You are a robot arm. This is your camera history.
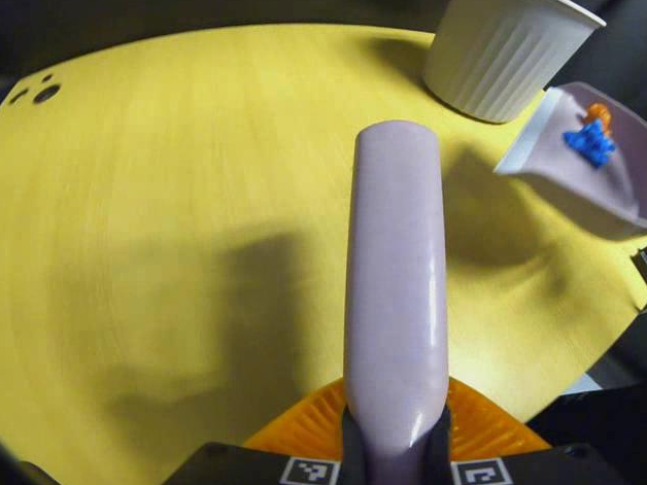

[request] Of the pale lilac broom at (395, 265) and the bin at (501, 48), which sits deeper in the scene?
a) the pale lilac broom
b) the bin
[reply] b
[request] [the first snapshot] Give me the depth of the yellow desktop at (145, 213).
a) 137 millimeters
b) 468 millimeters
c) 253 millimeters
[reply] c
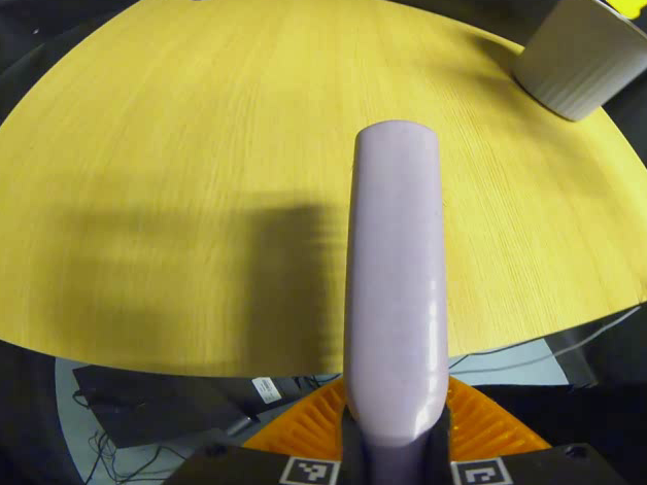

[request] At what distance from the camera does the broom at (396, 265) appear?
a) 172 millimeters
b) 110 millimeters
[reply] b
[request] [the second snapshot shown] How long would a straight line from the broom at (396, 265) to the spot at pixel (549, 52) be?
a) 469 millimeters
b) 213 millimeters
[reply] a
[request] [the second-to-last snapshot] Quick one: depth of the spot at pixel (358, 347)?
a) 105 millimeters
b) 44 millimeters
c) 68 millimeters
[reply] a
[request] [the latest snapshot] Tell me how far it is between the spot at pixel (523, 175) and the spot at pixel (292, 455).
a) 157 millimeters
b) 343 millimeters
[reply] b
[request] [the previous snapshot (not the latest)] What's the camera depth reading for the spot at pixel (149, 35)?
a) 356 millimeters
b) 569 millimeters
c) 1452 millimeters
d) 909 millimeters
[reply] a
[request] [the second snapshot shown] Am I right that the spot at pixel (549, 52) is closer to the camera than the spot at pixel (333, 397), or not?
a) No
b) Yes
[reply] a
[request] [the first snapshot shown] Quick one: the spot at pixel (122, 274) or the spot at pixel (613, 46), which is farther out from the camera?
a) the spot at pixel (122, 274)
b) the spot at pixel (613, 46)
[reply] b
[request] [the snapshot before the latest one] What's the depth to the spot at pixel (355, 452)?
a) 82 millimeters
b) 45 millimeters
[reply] a
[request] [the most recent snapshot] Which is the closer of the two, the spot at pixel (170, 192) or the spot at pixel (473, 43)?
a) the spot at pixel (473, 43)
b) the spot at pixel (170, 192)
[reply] b
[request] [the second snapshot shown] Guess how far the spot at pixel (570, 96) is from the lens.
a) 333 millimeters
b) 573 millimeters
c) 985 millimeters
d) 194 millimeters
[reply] a
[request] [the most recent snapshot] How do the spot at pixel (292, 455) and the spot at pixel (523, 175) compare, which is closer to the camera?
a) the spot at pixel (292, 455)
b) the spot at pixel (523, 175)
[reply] a
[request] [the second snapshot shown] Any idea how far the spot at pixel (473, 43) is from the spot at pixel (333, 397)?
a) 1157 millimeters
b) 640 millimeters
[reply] b
